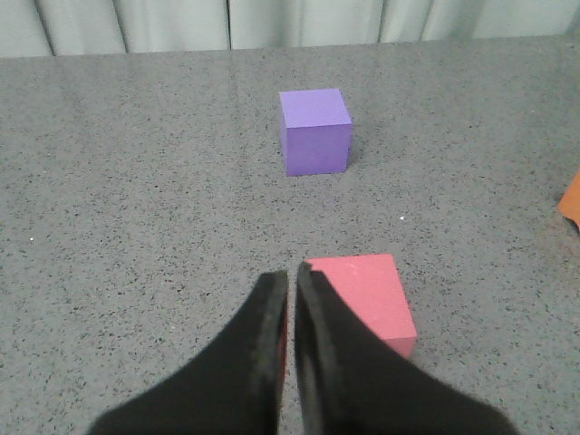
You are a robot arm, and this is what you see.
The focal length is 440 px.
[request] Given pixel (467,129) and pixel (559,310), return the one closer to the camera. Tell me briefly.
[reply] Between pixel (467,129) and pixel (559,310), the one closer to the camera is pixel (559,310).
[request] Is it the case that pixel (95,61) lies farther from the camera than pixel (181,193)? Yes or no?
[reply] Yes
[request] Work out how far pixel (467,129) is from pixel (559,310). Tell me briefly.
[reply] From pixel (467,129) to pixel (559,310) it is 0.228 m.
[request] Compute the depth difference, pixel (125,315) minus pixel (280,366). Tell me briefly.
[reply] Relative to pixel (280,366), pixel (125,315) is further back by 0.247 m.
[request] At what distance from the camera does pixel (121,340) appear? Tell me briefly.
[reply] The depth of pixel (121,340) is 0.322 m.
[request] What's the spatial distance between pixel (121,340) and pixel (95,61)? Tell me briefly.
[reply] Taking depth into account, pixel (121,340) and pixel (95,61) are 0.425 m apart.
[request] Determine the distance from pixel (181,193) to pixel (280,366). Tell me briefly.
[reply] The 3D distance between pixel (181,193) and pixel (280,366) comes to 0.355 m.
